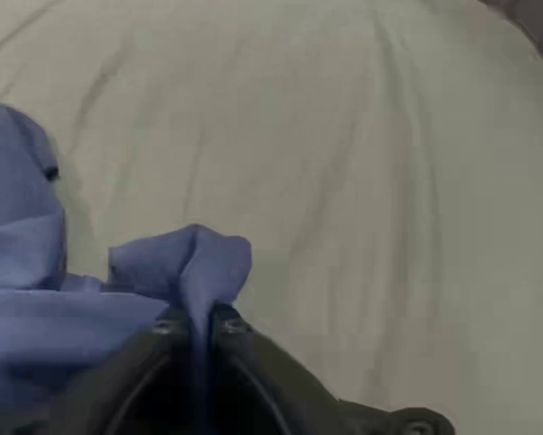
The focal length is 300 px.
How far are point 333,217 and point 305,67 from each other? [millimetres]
140 millimetres

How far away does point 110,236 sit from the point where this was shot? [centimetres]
13.6 centimetres

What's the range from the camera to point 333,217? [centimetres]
16.4 centimetres

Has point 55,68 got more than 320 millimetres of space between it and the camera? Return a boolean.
false

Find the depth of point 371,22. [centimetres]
30.9 centimetres

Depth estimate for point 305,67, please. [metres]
0.232 metres

